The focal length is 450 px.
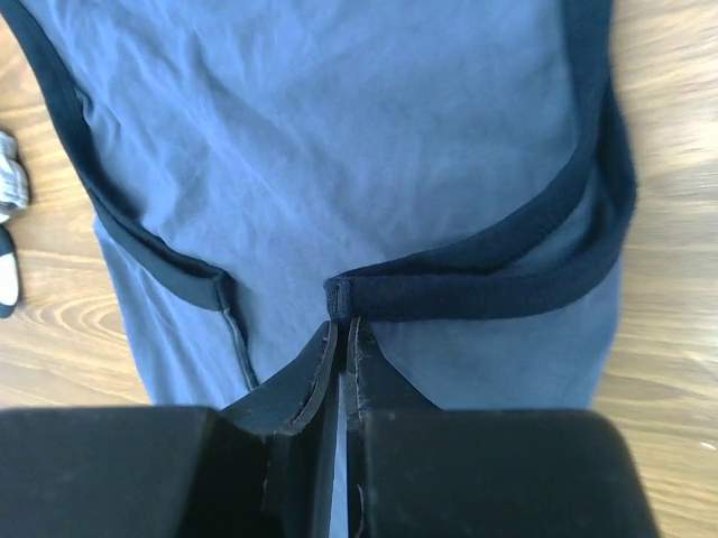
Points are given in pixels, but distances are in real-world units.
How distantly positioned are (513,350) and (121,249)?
9.03 inches

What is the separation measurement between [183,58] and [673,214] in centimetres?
21.7

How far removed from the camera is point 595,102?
0.13 meters

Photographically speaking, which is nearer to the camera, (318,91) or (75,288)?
(318,91)

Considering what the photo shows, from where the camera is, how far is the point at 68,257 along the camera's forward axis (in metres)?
0.32

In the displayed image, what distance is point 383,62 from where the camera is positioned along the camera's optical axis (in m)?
0.17

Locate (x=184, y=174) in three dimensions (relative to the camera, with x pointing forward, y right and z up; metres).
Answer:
(0.236, -0.095, 0.053)

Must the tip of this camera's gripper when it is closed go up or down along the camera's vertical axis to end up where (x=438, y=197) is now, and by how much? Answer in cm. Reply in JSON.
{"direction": "up", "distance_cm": 4.8}

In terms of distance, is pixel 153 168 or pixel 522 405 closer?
pixel 522 405

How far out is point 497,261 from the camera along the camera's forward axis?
0.517ft

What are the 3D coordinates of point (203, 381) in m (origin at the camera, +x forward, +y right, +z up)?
(0.270, -0.096, -0.067)

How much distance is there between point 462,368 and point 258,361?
122 mm

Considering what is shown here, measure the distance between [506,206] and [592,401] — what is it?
0.08 m

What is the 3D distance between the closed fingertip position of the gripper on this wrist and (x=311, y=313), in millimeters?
74

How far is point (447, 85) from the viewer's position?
156 mm

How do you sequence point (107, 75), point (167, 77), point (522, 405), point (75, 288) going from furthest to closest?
1. point (75, 288)
2. point (107, 75)
3. point (167, 77)
4. point (522, 405)

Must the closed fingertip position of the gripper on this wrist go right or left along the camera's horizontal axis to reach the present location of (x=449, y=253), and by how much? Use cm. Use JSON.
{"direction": "right", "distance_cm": 3.8}

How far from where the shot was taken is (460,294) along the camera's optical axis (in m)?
0.16

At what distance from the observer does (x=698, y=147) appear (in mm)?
129

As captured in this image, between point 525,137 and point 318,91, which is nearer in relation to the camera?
point 525,137

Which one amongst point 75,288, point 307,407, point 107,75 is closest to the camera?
point 307,407

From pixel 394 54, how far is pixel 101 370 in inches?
12.95

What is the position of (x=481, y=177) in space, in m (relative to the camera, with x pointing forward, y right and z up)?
(0.160, 0.044, 0.034)

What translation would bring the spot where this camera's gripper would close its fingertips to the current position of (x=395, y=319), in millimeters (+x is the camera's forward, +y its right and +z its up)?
(23, 18, 1)

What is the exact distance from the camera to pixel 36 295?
0.37m

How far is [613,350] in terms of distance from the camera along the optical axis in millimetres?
157

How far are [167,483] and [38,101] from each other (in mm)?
344
